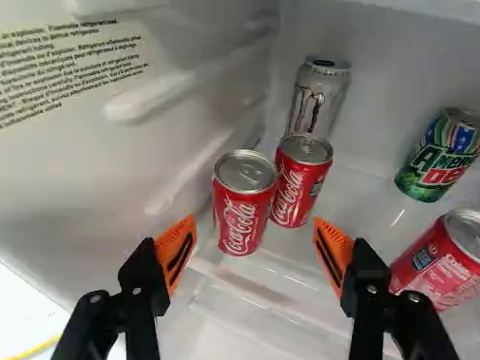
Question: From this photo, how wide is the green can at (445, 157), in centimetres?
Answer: roughly 6.8 cm

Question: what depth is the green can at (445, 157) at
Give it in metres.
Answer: 0.278 m or so.

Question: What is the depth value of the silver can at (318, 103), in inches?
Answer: Estimated at 10.6 in.

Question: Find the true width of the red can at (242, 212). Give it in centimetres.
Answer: My estimate is 5.1 cm.

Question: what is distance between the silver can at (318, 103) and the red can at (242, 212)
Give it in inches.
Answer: Straight line: 6.6 in.

